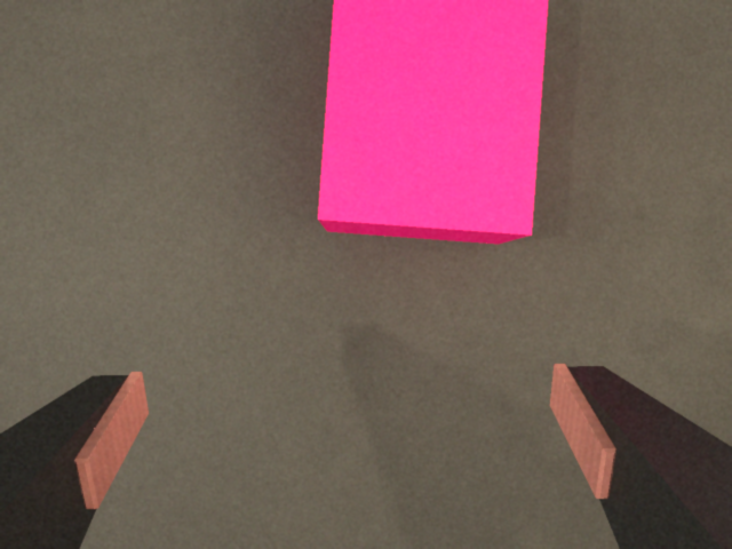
What's the depth to the spot at 13,257?
[A] 319 mm [B] 215 mm [C] 699 mm [D] 472 mm
-> [B] 215 mm
How much more depth does the spot at 48,205 have than the block at pixel 432,118?
[A] 27 mm [B] 66 mm [C] 42 mm [D] 18 mm
-> [C] 42 mm
Estimate how far from the lens the spot at 158,447 is.
[A] 125 mm [B] 215 mm [C] 632 mm [D] 368 mm
-> [B] 215 mm
